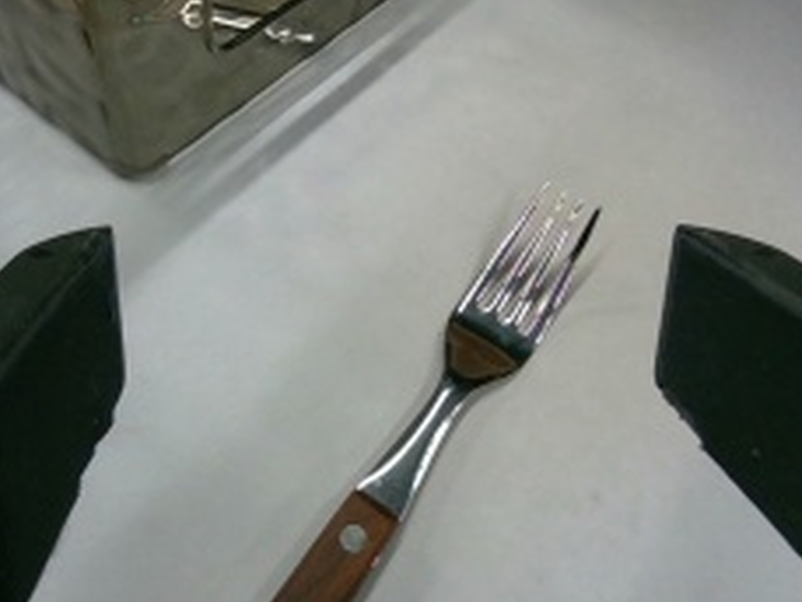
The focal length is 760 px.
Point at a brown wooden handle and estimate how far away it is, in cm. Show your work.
Position in the image: (320, 589)
Edge pixels: (303, 561), (352, 595)
Size in pixels = sqrt((352 - 303)^2 + (595 - 561)^2) = 60 px
True size ≈ 1.3 cm
Distance = focal length * true size / size in pixels = 760 * 1.3 / 60 = 16.5 cm
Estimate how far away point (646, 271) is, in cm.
23.0
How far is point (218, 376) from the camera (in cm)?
20.0
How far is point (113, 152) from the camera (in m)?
0.230
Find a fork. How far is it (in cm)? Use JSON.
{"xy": [509, 306], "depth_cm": 21.8}
